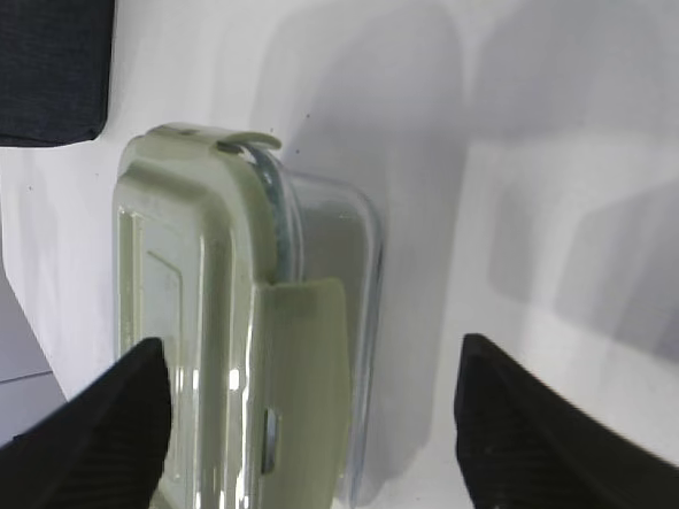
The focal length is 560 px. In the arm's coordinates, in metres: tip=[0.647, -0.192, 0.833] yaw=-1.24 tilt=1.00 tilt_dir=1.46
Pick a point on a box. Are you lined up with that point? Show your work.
Box: pixel (236, 356)
Where the gripper would land if lowered straight down: (461, 342)
Error right in the picture ≈ -0.028 m
Error up in the picture ≈ -0.002 m
Picture right, in the arm's axes = (cos(yaw), sin(yaw)) = (cos(-1.24), sin(-1.24)) = (0.325, -0.946)
Picture up, in the arm's axes = (-sin(yaw), cos(yaw)) = (0.946, 0.325)
Move = error right * picture right + error up * picture up = -0.028 * (0.325, -0.946) + (-0.002) * (0.946, 0.325) = (-0.011, 0.026) m
Target = tip + move = (0.647, -0.192) + (-0.011, 0.026) = (0.636, -0.166) m
Distance to move = sqrt((-0.011)^2 + 0.026^2) = 0.028 m
Lined up (within 0.02 m)? 0.028 >= 0.02, so no
